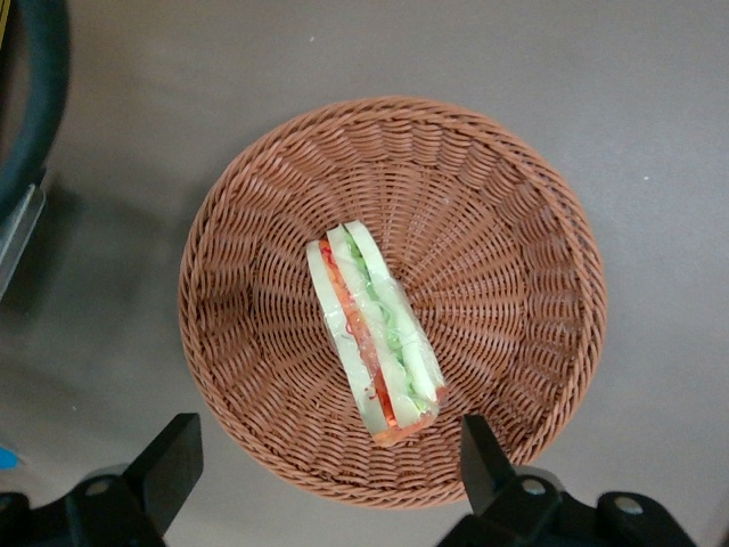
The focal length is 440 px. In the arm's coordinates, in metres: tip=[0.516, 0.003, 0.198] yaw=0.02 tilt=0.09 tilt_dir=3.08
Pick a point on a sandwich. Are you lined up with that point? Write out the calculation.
Sandwich: at (371, 339)
Where the gripper would land: (361, 340)
Gap right in the picture ≈ 0.007 m
Gap up in the picture ≈ 0.001 m
Picture right, in the arm's axes = (cos(yaw), sin(yaw)) = (cos(0.02), sin(0.02)) = (1.000, 0.020)
Picture up, in the arm's axes = (-sin(yaw), cos(yaw)) = (-0.020, 1.000)
Move = gap right × picture right + gap up × picture up = 0.007 × (1.000, 0.020) + 0.001 × (-0.020, 1.000) = (0.007, 0.001) m
Goal = tip + move = (0.516, 0.003) + (0.007, 0.001) = (0.523, 0.004) m
Distance to move = √(0.007² + 0.001²) = 0.007 m
Lined up (within 0.02 m)? 0.007 < 0.02, so yes
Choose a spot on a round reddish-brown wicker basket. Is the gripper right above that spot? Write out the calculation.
Round reddish-brown wicker basket: at (502, 274)
Where the gripper would land: (361, 340)
Gap right in the picture ≈ 0.100 m
Gap up in the picture ≈ 0.028 m
Picture right, in the arm's axes = (cos(yaw), sin(yaw)) = (cos(0.02), sin(0.02)) = (1.000, 0.020)
Picture up, in the arm's axes = (-sin(yaw), cos(yaw)) = (-0.020, 1.000)
Move = gap right × picture right + gap up × picture up = 0.100 × (1.000, 0.020) + 0.028 × (-0.020, 1.000) = (0.099, 0.030) m
Goal = tip + move = (0.516, 0.003) + (0.099, 0.030) = (0.615, 0.033) m
Distance to move = √(0.099² + 0.030²) = 0.103 m
Lined up (within 0.02 m)? 0.103 ≥ 0.02, so no
